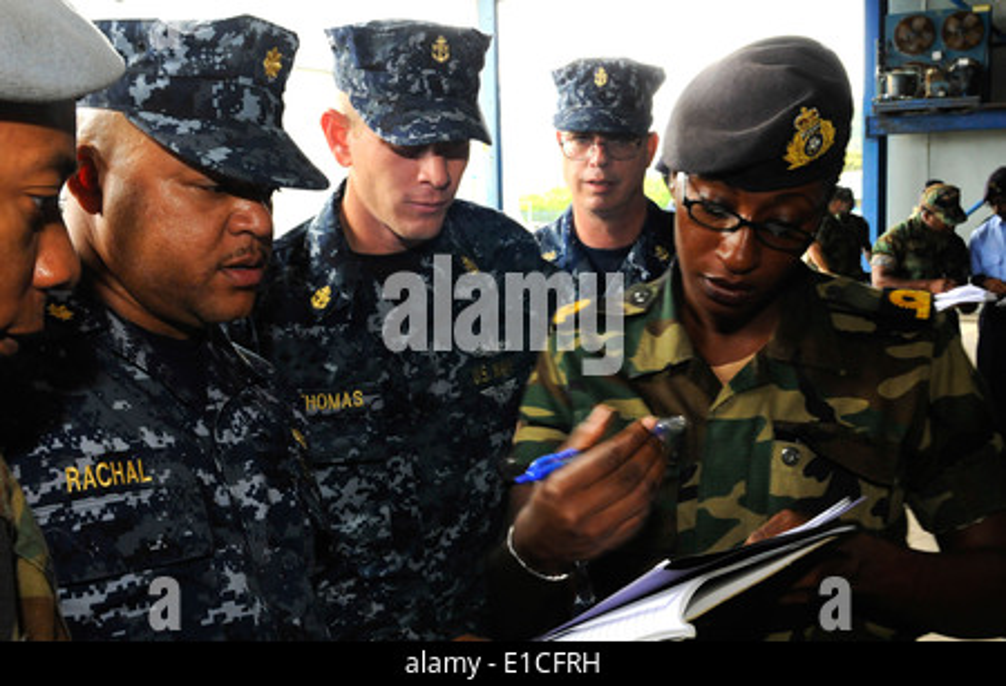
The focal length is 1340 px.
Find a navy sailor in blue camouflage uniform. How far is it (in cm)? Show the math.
Pixel: (399, 365)
Edge pixels: (399, 21), (412, 637)
Apparent size = √((412 − 399)² + (637 − 21)²) = 616 px
Real size ≈ 75.2 cm
Depth = focal length × real size ÷ apparent size = 1340 × 75.2 ÷ 616 = 163.6 cm
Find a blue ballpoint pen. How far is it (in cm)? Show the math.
Pixel: (573, 452)
Edge pixels: (515, 479), (685, 423)
Apparent size = √((685 − 515)² + (479 − 423)²) = 179 px
Real size ≈ 14.3 cm
Depth = focal length × real size ÷ apparent size = 1340 × 14.3 ÷ 179 = 107.1 cm
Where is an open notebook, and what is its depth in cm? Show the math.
Pixel: (696, 586)
Edge pixels: (544, 640), (859, 501)
Apparent size = √((859 − 544)² + (640 − 501)²) = 344 px
Real size ≈ 24.4 cm
Depth = focal length × real size ÷ apparent size = 1340 × 24.4 ÷ 344 = 95.0 cm
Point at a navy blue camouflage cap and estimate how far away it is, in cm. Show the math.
Pixel: (211, 94)
Edge pixels: (99, 21), (327, 179)
Apparent size = √((327 − 99)² + (179 − 21)²) = 277 px
Real size ≈ 25.2 cm
Depth = focal length × real size ÷ apparent size = 1340 × 25.2 ÷ 277 = 121.9 cm
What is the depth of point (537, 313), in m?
1.780
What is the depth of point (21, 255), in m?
0.921
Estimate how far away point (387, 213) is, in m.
1.632
